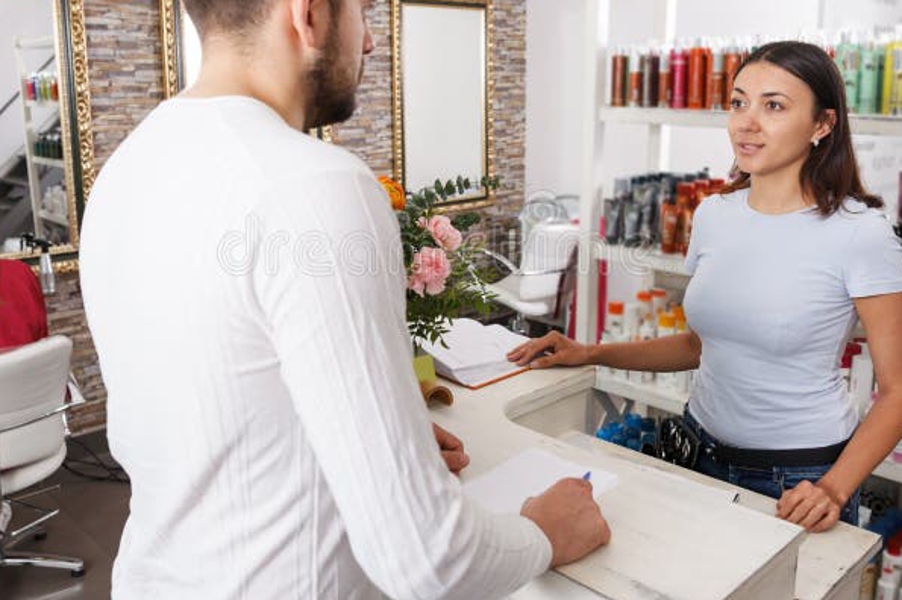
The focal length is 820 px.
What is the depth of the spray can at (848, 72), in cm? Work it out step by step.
Edges: (851, 43), (851, 113)
Real span: about 17.0 cm
Apparent span = 113 - 43 = 70 px
Depth = focal length * real span / apparent span = 820 * 17.0 / 70 = 199.1 cm
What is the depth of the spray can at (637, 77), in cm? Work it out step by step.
Edges: (638, 53), (636, 106)
Real span: about 15.7 cm
Apparent span = sqrt((638 - 636)^2 + (106 - 53)^2) = 53 px
Depth = focal length * real span / apparent span = 820 * 15.7 / 53 = 242.9 cm
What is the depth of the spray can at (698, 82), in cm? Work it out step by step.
Edges: (700, 46), (696, 109)
Real span: about 17.4 cm
Apparent span = sqrt((700 - 696)^2 + (109 - 46)^2) = 63 px
Depth = focal length * real span / apparent span = 820 * 17.4 / 63 = 226.5 cm
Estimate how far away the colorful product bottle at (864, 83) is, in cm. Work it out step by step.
Edges: (869, 43), (862, 114)
Real span: about 17.2 cm
Apparent span = sqrt((869 - 862)^2 + (114 - 43)^2) = 71 px
Depth = focal length * real span / apparent span = 820 * 17.2 / 71 = 198.6 cm
